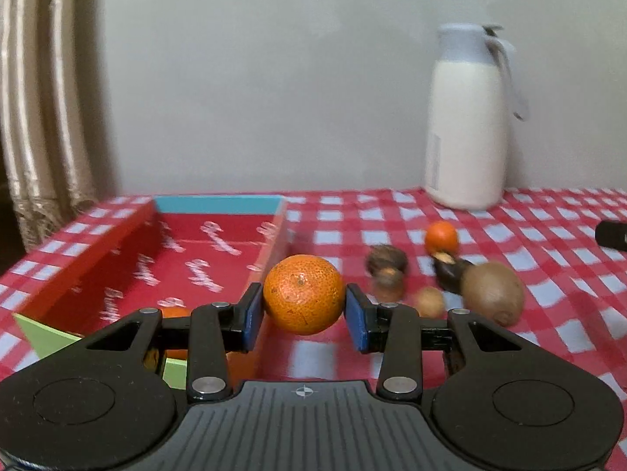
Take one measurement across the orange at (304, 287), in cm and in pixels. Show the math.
Actual size ≈ 3.6 cm
Edge pixels: (304, 254), (304, 335)
Size in the image = 335 − 254 = 81 px
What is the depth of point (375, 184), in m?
0.571
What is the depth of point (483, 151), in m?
0.395
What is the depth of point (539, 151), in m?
0.504
